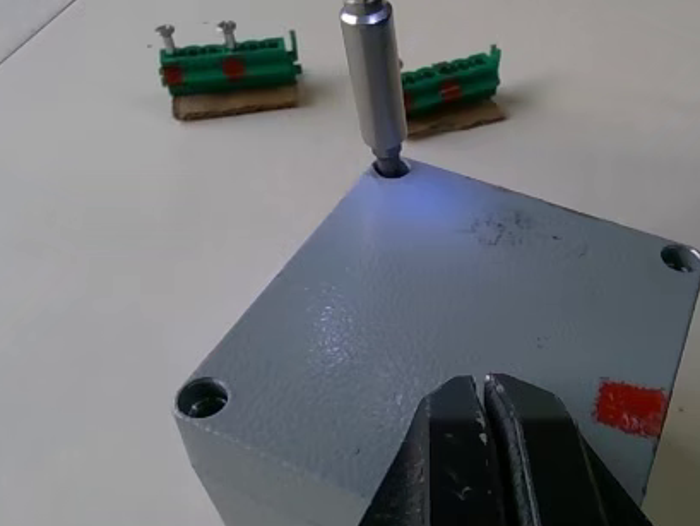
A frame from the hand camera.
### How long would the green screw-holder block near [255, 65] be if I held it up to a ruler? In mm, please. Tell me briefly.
close to 46 mm

